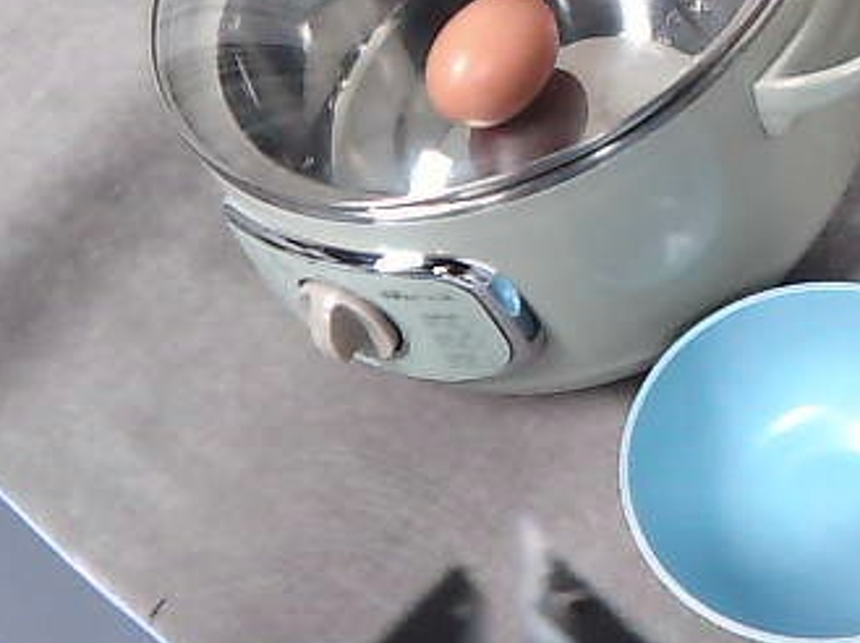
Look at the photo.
Need the vertical delta between the gripper's pointing axis and the egg near (495, 50) in end-effector coordinates. I need it in metres.
0.021 up
From the tips of the fingers, how far is it to the blue bowl near (824, 456)? I need it in metres. Just the number.
0.288
To get my fingers lined up with the egg near (495, 50), which way and how far do I move sideways? I need it in metres.
0.005 left
if the hand moves 0.8 meters straight ahead, does it still fall short of the egg near (495, 50)
no
